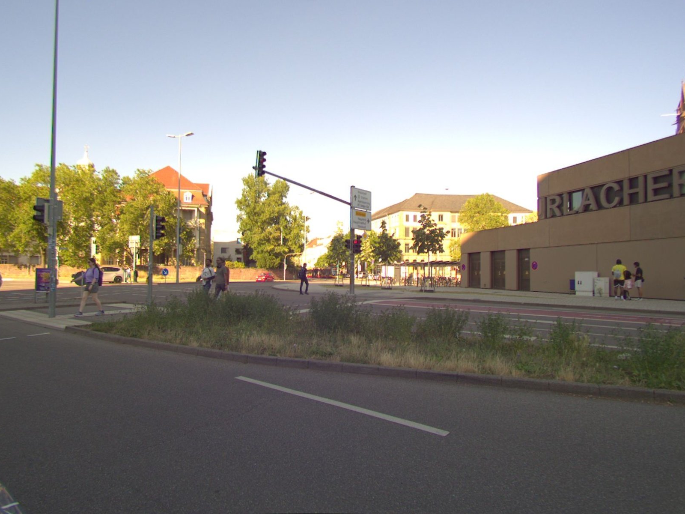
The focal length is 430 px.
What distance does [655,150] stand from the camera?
2177 centimetres

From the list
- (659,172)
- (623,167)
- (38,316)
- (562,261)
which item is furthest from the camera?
(562,261)

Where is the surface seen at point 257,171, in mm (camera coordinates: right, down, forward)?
(-3693, -3578, 18245)

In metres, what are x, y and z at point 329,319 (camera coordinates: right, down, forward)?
(-0.28, 1.22, 8.57)

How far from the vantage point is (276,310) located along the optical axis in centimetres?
1009

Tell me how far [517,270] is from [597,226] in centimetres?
686

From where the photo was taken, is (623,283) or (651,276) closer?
(623,283)

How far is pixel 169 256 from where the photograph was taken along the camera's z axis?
74.3 m

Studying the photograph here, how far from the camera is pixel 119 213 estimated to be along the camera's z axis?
70207mm

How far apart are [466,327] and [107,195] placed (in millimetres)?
73335

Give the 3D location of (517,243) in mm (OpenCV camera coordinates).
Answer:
(12206, -925, 30928)

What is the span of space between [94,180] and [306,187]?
61819mm

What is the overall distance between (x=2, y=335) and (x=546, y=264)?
28228 mm

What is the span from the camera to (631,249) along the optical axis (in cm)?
2282

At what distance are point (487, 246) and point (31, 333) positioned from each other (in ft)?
102

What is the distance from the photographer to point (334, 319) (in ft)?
28.3

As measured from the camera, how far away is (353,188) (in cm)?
2448

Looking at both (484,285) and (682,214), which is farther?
(484,285)

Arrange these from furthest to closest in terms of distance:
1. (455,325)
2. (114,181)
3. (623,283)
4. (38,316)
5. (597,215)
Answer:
(114,181), (597,215), (623,283), (38,316), (455,325)

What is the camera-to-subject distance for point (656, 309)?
16.8m

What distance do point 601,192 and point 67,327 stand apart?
26.2m

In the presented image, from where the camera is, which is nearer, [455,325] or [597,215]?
[455,325]

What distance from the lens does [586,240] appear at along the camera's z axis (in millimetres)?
25430
